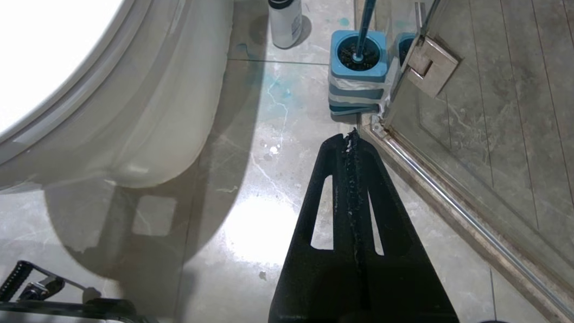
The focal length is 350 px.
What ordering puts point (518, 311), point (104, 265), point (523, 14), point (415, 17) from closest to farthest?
point (523, 14) < point (415, 17) < point (518, 311) < point (104, 265)

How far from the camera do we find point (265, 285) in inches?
26.11

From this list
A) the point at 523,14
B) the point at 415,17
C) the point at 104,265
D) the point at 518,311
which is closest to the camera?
the point at 523,14

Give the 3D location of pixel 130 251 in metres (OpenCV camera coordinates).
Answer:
(-0.303, 0.174, 0.708)

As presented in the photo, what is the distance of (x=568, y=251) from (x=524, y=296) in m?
0.152

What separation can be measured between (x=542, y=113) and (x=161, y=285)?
67.3 cm

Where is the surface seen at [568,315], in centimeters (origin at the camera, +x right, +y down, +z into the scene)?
(45.9, 25.2, 53.5)

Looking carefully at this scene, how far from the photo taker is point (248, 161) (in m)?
0.754

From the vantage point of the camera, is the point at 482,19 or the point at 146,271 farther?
the point at 146,271

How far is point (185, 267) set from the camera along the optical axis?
0.690 metres

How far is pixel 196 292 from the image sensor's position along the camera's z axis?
670 millimetres

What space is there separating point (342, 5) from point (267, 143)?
0.425 m

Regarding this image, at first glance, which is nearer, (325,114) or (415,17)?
(415,17)

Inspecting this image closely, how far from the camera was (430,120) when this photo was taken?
1.816 feet

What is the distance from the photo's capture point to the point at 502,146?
0.460m

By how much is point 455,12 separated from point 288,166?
1.452 ft

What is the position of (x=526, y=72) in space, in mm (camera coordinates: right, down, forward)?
(261, -97, 364)

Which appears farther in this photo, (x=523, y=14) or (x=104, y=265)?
(x=104, y=265)

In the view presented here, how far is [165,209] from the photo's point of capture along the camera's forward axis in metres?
0.733

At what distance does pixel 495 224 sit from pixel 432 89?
0.285m

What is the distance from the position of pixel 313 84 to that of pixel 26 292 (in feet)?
2.077

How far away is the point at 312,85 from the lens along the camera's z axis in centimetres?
81.0

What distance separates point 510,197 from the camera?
1.684 ft
